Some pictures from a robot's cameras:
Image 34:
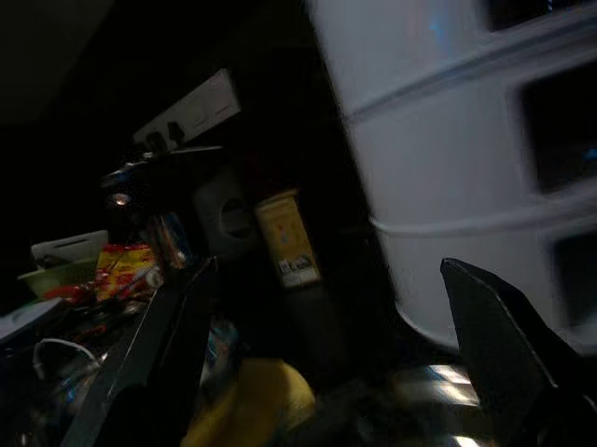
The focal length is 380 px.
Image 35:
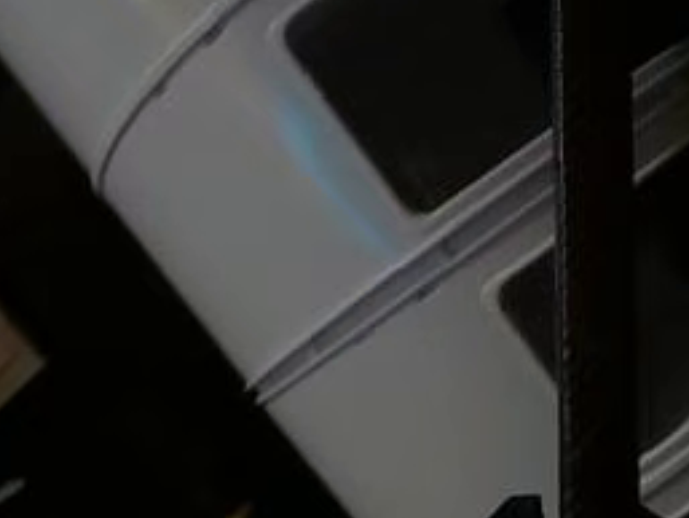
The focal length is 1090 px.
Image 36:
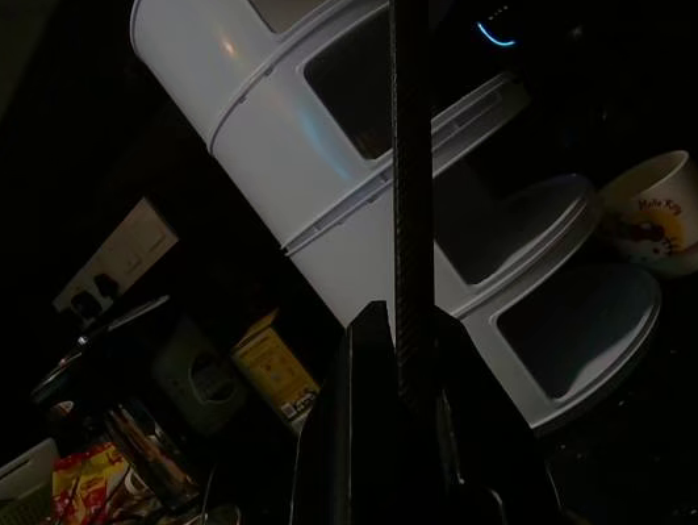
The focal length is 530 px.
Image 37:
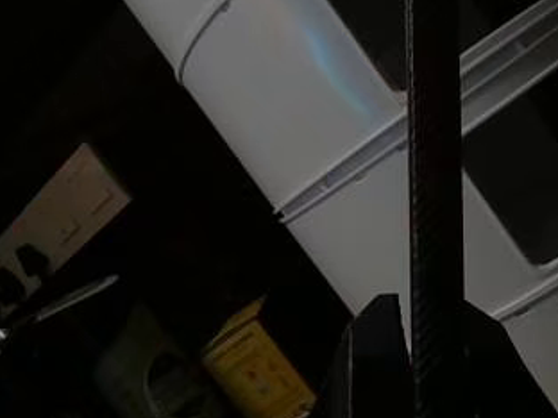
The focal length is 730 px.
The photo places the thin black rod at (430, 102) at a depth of 0.08 m.
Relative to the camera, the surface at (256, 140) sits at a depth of 0.41 m.
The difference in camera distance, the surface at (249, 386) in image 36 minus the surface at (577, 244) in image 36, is 0.33 m.
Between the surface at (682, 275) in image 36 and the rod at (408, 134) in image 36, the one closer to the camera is the rod at (408, 134) in image 36.
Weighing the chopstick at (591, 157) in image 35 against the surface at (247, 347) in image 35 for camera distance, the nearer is the chopstick at (591, 157) in image 35.
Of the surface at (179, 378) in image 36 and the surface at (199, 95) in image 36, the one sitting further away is the surface at (179, 378) in image 36.
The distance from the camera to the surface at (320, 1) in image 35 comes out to 0.37 m.
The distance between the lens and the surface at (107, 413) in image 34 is 0.06 m.
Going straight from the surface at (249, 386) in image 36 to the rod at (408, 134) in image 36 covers 0.66 m.
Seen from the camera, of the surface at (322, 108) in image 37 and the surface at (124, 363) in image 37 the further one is the surface at (124, 363) in image 37.
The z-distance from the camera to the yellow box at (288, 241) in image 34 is 0.60 m.
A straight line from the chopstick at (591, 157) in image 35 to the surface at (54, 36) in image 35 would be 0.36 m long.
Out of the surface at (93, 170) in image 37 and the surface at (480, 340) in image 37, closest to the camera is the surface at (480, 340) in image 37.
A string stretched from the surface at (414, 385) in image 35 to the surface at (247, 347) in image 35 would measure 0.08 m.
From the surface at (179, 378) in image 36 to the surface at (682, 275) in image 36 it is 0.53 m.
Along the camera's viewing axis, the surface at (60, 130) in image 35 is 0.44 m out.
